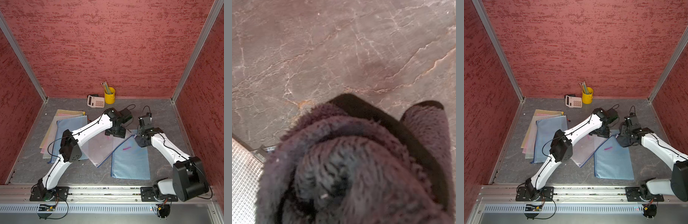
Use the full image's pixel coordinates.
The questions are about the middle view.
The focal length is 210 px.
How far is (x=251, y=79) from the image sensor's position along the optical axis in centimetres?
25.0

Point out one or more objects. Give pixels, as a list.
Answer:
- dark fluffy cloth (358, 193)

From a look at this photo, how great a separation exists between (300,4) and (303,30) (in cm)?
3.5

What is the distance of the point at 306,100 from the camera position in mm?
233

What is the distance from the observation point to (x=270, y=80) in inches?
9.67

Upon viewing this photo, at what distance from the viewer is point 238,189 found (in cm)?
22.1

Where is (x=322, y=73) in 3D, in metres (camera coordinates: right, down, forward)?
(-0.022, -0.040, 0.238)

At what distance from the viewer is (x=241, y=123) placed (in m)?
0.238

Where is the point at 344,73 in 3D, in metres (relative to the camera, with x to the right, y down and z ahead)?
(0.002, -0.040, 0.234)

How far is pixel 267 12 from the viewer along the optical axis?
0.268 m

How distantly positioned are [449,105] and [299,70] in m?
0.168

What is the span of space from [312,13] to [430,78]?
156 millimetres

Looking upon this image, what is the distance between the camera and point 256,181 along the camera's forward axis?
8.66 inches

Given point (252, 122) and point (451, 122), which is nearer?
point (451, 122)

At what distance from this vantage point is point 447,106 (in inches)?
8.17

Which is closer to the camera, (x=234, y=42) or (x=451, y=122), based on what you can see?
(x=451, y=122)

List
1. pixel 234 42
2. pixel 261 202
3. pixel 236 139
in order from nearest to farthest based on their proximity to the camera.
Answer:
pixel 261 202 < pixel 236 139 < pixel 234 42

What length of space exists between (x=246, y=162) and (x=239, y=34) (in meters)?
0.141
